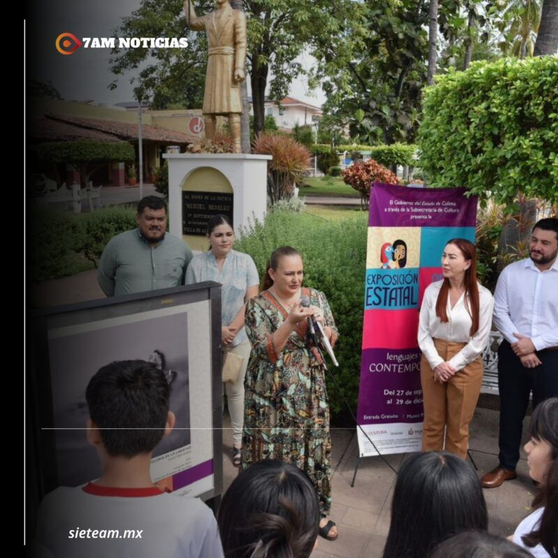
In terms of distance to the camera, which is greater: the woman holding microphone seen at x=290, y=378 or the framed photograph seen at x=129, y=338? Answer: The woman holding microphone.
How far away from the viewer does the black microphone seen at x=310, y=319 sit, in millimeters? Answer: 4368mm.
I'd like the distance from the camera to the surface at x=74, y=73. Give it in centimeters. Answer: 346.8cm.
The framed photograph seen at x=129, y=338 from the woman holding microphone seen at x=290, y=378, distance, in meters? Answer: 1.276m.
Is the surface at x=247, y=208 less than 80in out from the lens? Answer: No.
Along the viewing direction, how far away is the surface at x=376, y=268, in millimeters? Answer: 5273mm.
